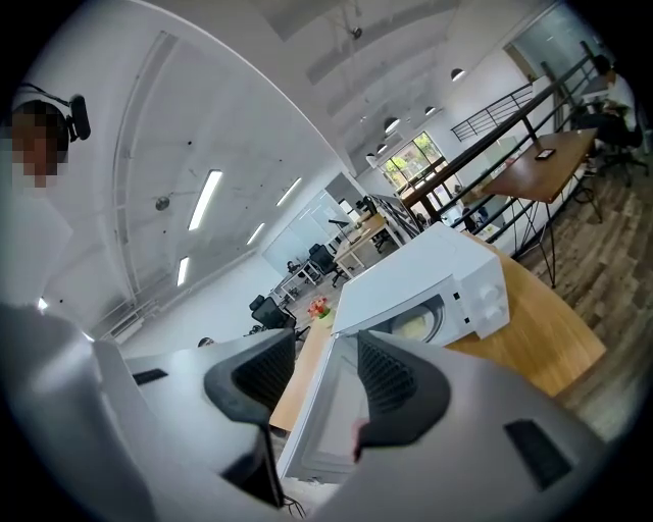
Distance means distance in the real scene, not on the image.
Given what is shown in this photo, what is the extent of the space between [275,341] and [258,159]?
4.121m

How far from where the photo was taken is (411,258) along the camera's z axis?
1.403 feet

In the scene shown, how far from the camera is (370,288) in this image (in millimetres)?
475

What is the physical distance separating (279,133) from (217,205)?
7.400 ft

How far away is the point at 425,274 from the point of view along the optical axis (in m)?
0.329

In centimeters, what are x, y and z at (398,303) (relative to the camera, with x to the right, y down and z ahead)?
(16.6, 10.7, 32.9)

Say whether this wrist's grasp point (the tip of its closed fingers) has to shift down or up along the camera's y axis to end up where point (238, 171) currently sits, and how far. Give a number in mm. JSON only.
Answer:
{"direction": "up", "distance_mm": 1979}

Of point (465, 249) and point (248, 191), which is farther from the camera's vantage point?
point (248, 191)

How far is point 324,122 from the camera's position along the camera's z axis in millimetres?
1437

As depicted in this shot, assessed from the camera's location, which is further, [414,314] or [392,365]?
[414,314]

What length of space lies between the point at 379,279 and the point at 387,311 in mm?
145

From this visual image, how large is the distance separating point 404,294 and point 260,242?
6.323 meters

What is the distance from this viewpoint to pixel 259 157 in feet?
9.953

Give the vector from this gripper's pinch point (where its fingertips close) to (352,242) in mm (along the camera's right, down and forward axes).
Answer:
(409, -290, 2277)

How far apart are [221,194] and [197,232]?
129.7 cm

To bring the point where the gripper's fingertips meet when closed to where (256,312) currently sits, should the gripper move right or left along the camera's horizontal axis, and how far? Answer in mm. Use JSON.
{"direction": "left", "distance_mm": 1299}

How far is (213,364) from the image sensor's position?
46 millimetres

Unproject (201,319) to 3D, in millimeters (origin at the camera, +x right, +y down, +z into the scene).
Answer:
(-3759, 1878, 3673)

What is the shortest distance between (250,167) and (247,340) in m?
4.127

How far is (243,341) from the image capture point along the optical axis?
7.0 cm

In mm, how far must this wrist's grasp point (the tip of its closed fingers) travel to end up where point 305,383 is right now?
807

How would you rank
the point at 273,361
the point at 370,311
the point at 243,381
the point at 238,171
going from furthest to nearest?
the point at 238,171, the point at 370,311, the point at 273,361, the point at 243,381

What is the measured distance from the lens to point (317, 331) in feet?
3.261

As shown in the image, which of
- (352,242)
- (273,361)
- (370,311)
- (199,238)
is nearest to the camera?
(273,361)

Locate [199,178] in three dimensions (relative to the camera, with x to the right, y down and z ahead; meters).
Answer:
(-2.410, -1.484, 2.228)

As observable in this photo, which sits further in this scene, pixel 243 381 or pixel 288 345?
pixel 288 345

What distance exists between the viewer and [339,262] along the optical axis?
2374 millimetres
